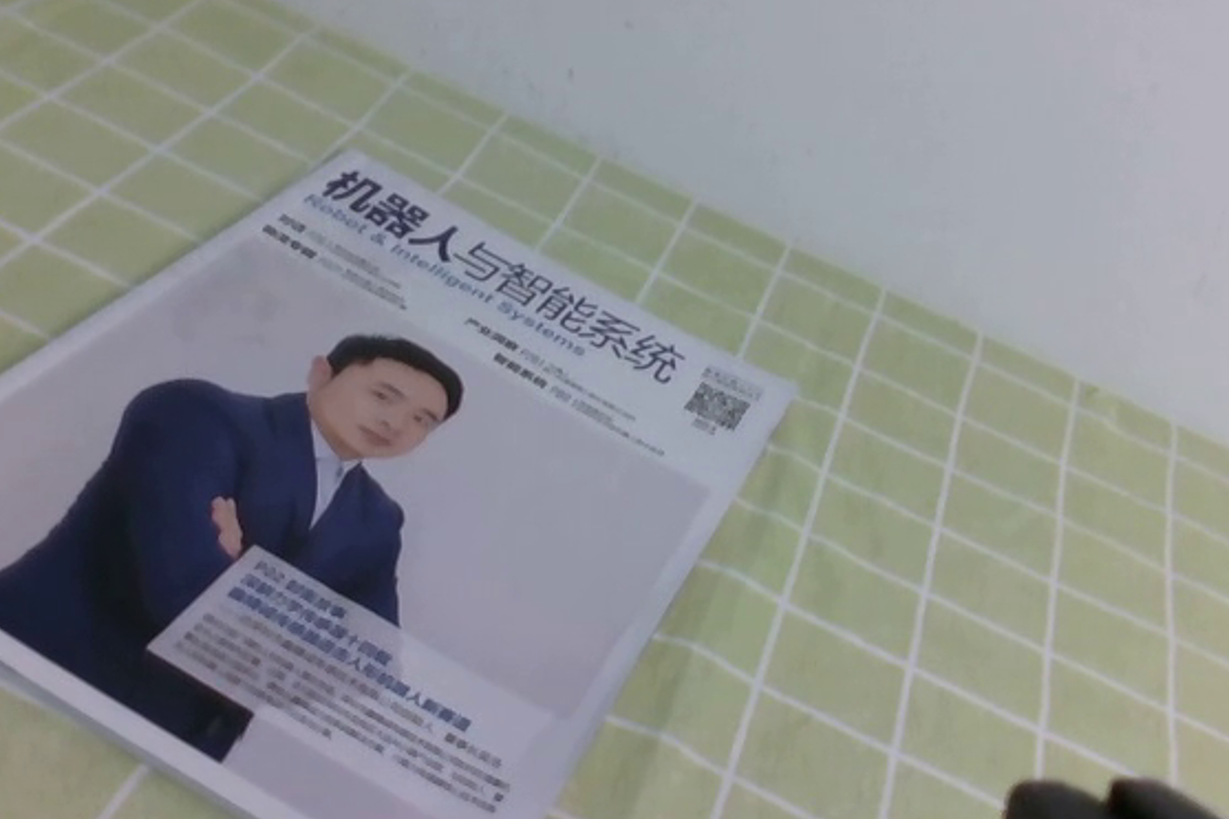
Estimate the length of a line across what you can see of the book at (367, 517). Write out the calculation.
Physical size ≈ 21.6 cm
Opposite edges: (61, 336), (629, 672)
Size in pixels = √((629 − 61)² + (672 − 336)²) = 660 px
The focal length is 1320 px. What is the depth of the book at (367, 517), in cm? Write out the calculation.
Depth = focal length × physical size ÷ size in pixels = 1320 × 21.6 ÷ 660 = 43.2 cm
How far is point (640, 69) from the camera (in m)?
0.599
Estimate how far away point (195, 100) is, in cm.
56.0
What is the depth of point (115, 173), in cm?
50.9
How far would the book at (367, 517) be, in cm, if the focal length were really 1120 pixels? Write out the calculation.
Depth = focal length × physical size ÷ size in pixels = 1120 × 21.6 ÷ 660 = 36.7 cm
